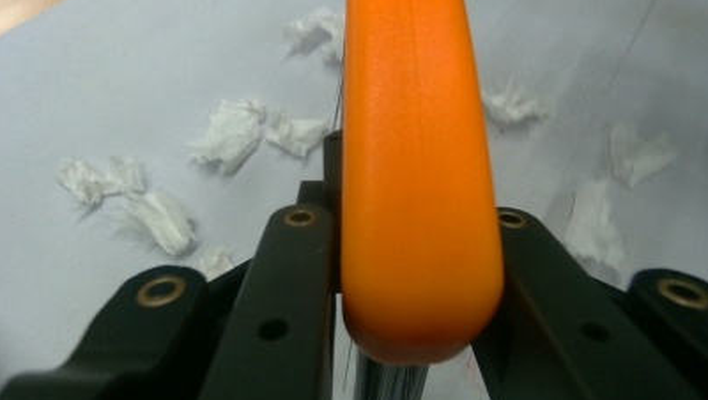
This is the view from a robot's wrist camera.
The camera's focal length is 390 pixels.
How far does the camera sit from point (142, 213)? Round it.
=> 21 cm
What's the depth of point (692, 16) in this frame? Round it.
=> 30 cm
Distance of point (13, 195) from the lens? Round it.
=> 22 cm
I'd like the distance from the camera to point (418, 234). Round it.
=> 7 cm
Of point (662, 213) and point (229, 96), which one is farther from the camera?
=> point (229, 96)
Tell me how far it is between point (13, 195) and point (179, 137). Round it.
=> 10 cm
